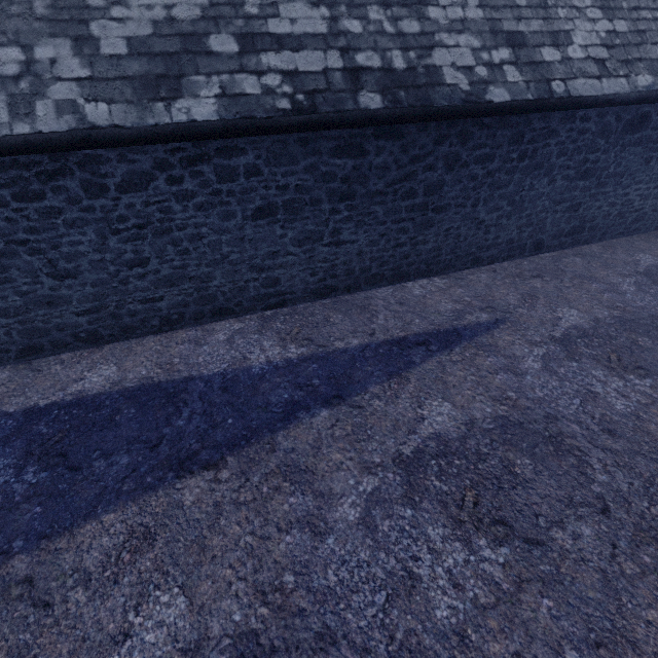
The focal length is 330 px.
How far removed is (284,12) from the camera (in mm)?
4336

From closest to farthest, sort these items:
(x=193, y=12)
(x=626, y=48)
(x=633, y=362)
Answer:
(x=193, y=12) < (x=633, y=362) < (x=626, y=48)

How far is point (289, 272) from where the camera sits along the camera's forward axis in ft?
18.2

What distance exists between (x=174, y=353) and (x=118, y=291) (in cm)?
119

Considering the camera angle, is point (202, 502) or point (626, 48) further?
point (626, 48)

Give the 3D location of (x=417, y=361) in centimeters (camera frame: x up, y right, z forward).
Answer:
(-47, 129, 478)

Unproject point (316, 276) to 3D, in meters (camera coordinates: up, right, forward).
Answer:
(0.93, -0.23, 5.76)

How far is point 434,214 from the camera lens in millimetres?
5797

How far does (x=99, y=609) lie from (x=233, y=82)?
5.49 metres

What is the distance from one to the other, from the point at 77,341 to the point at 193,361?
1898mm

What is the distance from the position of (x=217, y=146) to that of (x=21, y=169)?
2.16 meters

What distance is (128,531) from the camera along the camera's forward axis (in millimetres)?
3115

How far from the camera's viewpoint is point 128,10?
12.9 feet

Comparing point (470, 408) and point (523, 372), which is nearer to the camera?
point (470, 408)

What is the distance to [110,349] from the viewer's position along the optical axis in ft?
17.0

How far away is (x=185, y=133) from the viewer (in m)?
3.83

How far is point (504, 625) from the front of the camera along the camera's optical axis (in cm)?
253

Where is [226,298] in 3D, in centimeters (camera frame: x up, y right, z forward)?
(50, -170, 546)

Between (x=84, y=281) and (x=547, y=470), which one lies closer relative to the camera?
(x=547, y=470)

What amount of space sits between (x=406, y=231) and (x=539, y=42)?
3.49 meters

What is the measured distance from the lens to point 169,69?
3885 millimetres

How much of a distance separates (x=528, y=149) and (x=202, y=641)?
302 inches

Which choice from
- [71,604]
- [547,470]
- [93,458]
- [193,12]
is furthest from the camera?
[193,12]
